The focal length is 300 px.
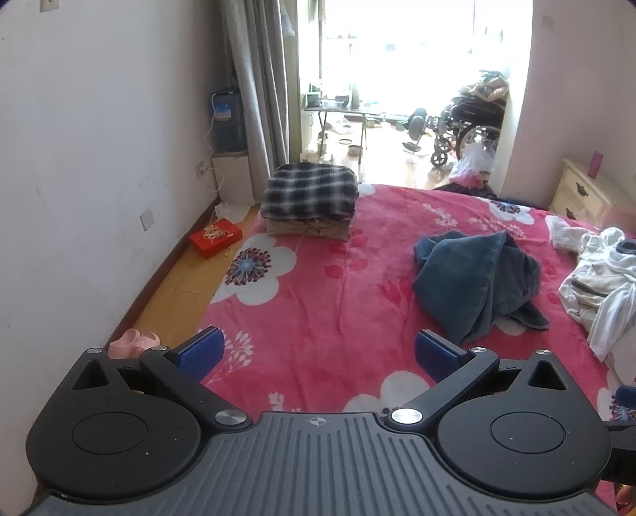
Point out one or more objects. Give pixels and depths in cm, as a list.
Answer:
- red box (214, 237): 153.2 cm
- plaid shirt (310, 198): 75.6 cm

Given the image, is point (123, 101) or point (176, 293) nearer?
point (123, 101)

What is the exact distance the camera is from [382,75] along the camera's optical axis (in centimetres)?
231.2

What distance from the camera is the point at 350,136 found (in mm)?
2770

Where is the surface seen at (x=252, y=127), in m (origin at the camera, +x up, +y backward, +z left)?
(0.772, -1.587, 0.424)

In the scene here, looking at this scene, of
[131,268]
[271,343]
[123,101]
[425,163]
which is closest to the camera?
[271,343]

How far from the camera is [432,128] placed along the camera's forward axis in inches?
88.76

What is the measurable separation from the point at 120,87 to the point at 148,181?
474 mm

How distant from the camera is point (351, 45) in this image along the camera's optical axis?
220.6 cm

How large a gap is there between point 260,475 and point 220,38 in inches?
81.21

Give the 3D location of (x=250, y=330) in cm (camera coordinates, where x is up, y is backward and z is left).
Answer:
(-14.6, -57.3, 14.9)

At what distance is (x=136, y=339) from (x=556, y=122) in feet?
8.291

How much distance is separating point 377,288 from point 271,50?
162.2 centimetres

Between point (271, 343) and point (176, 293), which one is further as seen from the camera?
point (176, 293)

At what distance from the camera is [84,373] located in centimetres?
6.8

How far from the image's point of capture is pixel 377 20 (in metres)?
2.001

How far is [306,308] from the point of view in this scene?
610mm

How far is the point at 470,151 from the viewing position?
1983mm
